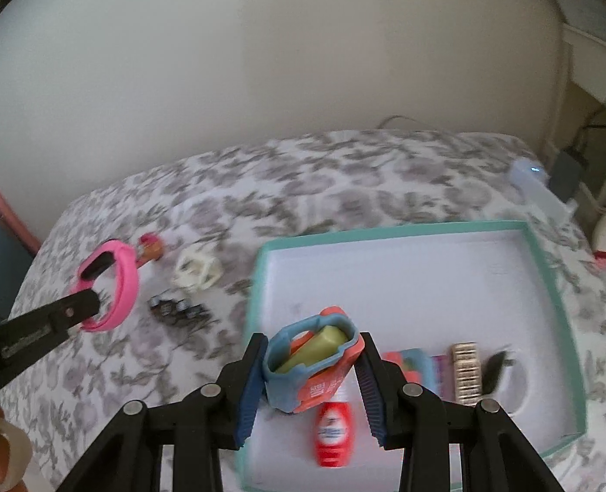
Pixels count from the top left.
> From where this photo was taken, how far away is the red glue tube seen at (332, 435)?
15.4 centimetres
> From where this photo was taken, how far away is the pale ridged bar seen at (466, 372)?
16.2 centimetres
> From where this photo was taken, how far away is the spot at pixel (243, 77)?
41.3 centimetres
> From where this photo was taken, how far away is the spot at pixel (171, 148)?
53.6 centimetres
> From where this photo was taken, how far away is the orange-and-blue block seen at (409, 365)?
17.0 centimetres
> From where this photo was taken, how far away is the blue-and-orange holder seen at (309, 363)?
9.5 centimetres
